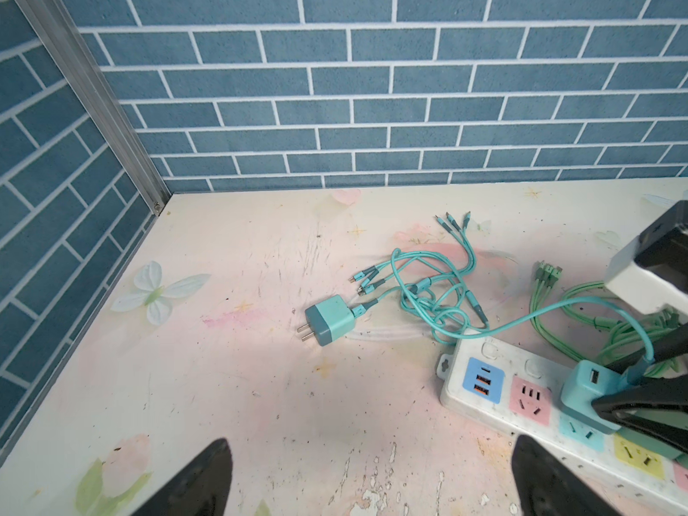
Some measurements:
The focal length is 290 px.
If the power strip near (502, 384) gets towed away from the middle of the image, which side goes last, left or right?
Left.

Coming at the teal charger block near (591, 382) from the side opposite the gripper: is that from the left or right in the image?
Right.

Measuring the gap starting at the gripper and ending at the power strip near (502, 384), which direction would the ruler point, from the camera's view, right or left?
Right.

